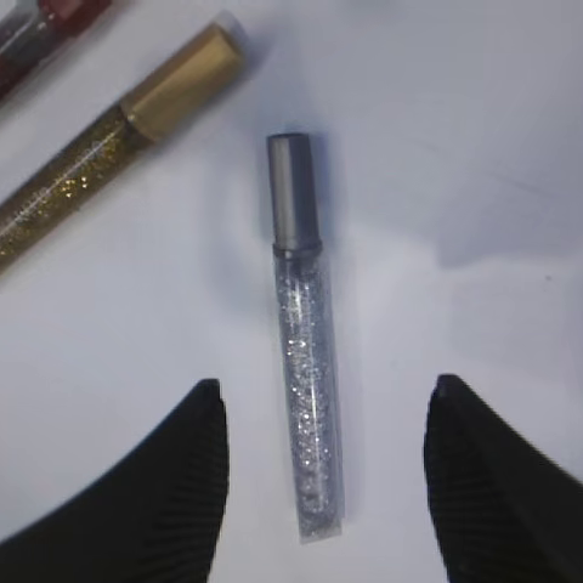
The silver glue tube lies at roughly 0.172 m from the camera.
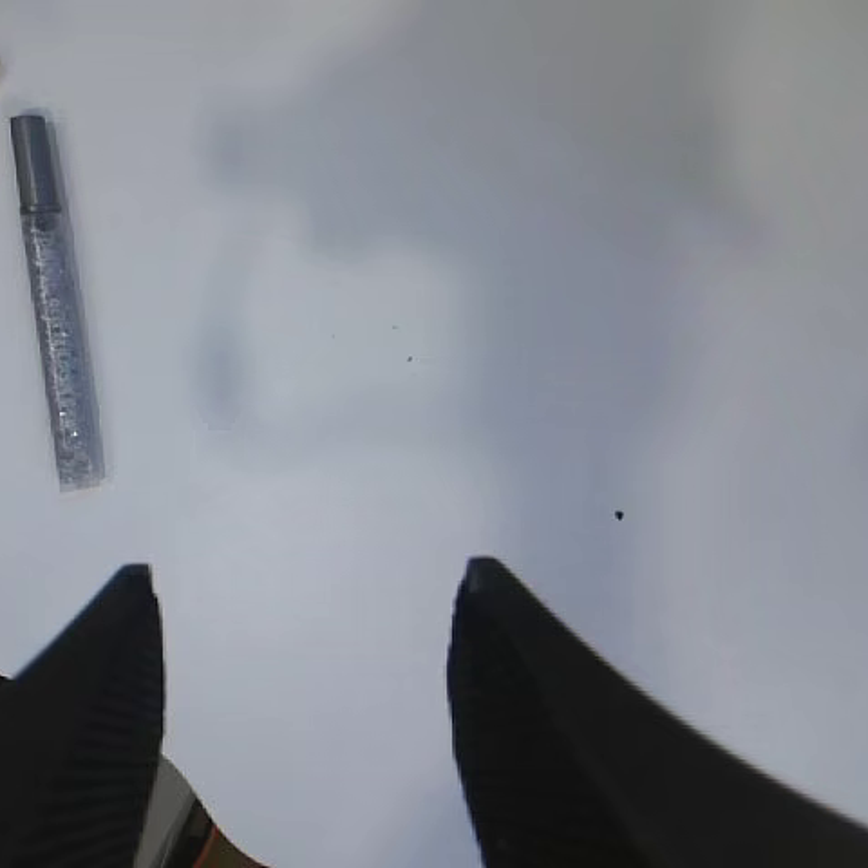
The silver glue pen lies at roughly 0.308 m from the camera.
